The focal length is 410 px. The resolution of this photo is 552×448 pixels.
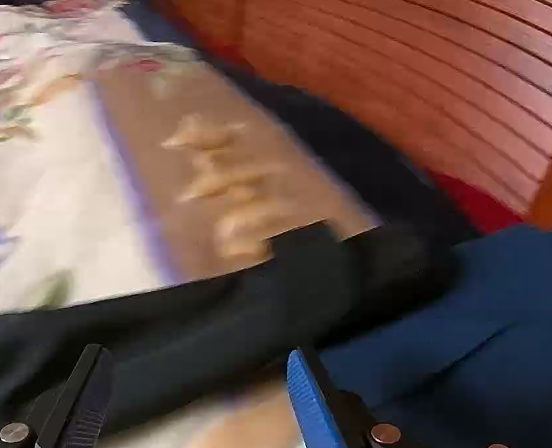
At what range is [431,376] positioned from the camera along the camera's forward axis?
0.152 metres

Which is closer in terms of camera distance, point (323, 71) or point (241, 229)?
point (241, 229)

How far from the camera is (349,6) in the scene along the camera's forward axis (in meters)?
0.386

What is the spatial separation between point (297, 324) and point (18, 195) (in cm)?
25.2

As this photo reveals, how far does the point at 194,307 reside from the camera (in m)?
0.191

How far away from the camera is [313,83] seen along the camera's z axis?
47.6cm

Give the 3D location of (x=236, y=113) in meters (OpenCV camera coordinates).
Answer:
(-0.033, -0.099, 0.354)

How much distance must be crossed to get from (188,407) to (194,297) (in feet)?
0.176

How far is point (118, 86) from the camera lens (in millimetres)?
371

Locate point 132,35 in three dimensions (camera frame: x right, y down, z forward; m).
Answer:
(-0.256, -0.363, 0.677)

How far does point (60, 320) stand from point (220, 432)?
0.314 ft

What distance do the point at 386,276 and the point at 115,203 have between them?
0.189 m

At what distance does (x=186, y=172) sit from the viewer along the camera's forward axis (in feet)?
0.952

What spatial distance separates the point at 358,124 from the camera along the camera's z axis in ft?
1.299

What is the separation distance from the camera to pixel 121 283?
0.734 feet

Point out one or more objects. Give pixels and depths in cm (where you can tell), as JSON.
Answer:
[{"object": "sleeve", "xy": [148, 345], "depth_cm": 18.1}, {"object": "blue cloth", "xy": [531, 331]}]

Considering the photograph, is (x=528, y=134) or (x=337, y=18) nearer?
(x=528, y=134)

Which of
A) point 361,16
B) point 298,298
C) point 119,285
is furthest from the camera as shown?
point 361,16
